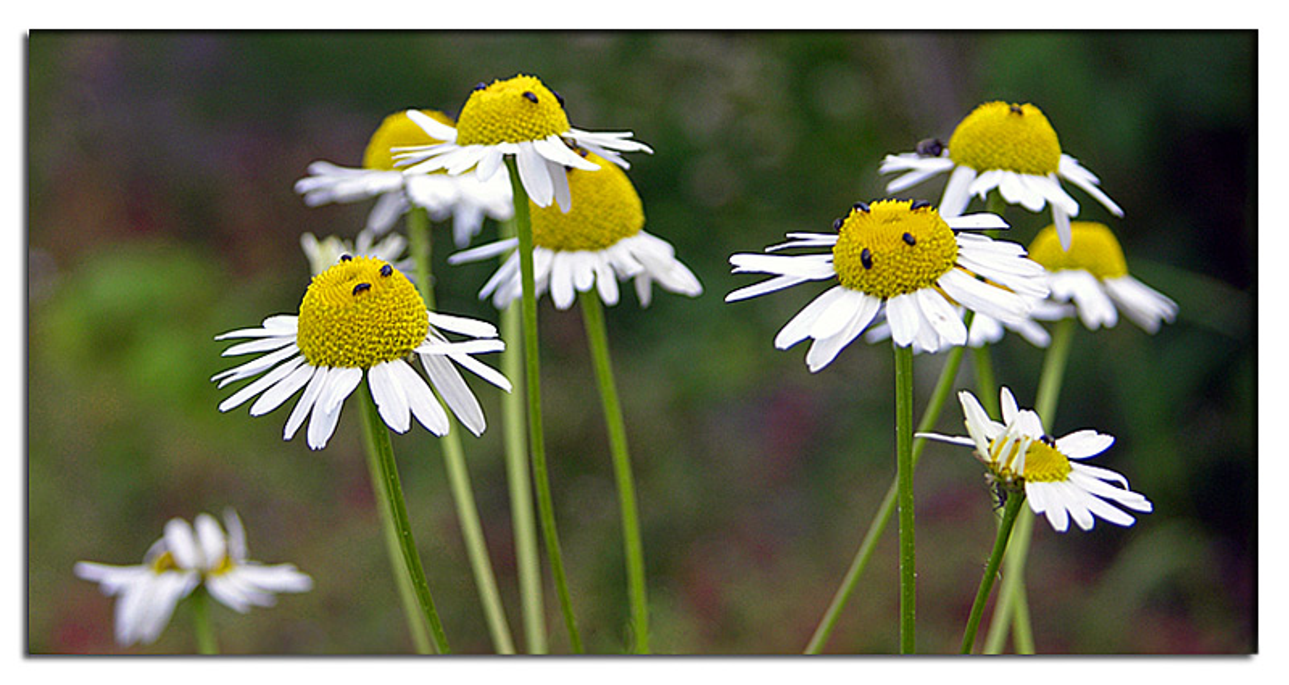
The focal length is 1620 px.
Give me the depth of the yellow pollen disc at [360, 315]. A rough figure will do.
approx. 132 mm
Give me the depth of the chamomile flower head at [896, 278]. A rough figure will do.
approx. 134 mm
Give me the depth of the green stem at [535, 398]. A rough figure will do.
approx. 144 mm
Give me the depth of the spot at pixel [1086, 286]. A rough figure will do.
approx. 186 mm
